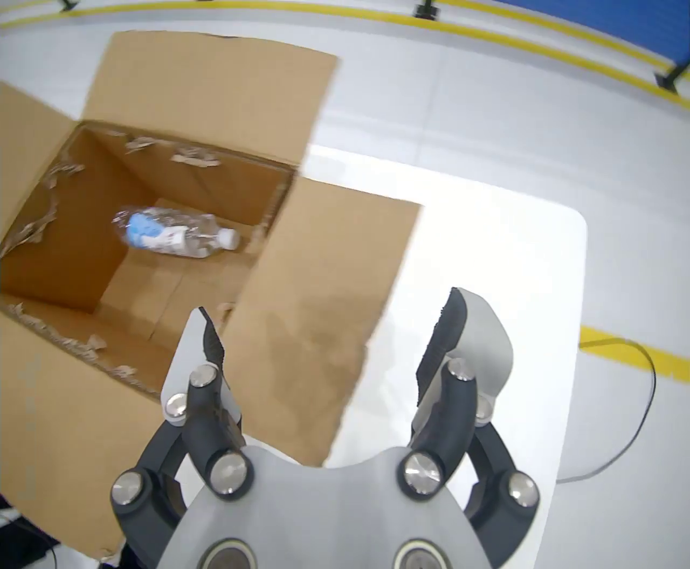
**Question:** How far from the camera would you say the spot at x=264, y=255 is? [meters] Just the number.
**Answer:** 0.22

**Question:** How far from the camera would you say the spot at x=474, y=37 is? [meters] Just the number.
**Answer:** 1.37

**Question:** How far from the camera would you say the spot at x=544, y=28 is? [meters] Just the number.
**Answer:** 1.34

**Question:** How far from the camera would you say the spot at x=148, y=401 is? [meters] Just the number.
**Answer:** 0.20

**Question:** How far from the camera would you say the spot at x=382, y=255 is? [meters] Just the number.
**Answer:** 0.21

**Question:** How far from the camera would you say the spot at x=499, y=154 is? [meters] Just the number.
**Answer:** 1.19

